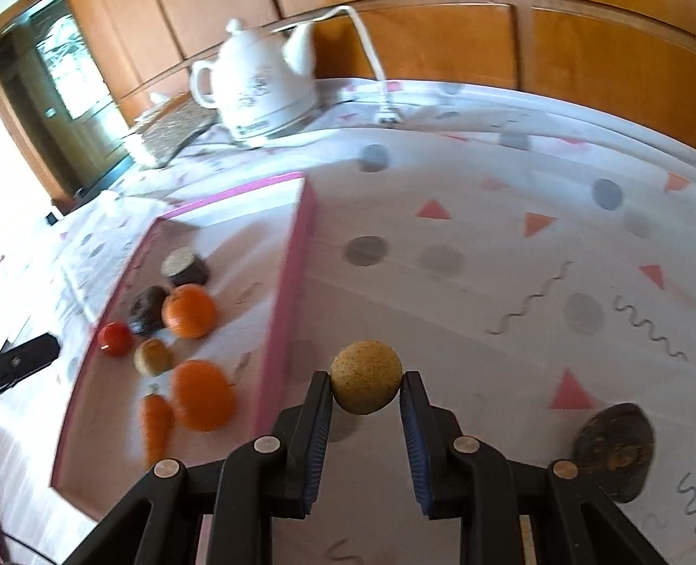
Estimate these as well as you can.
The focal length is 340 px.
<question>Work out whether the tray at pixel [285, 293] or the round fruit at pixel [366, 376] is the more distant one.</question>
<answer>tray</answer>
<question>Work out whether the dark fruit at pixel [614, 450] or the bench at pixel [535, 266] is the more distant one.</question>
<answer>bench</answer>
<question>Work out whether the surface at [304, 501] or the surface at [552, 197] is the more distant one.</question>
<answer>surface at [552, 197]</answer>
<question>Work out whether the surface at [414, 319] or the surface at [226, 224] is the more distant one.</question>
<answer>surface at [226, 224]</answer>
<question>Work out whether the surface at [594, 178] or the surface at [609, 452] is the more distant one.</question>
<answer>surface at [594, 178]</answer>
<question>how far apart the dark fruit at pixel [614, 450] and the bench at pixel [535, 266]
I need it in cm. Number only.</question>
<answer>13.3</answer>
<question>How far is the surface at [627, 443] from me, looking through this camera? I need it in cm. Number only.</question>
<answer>9.7</answer>
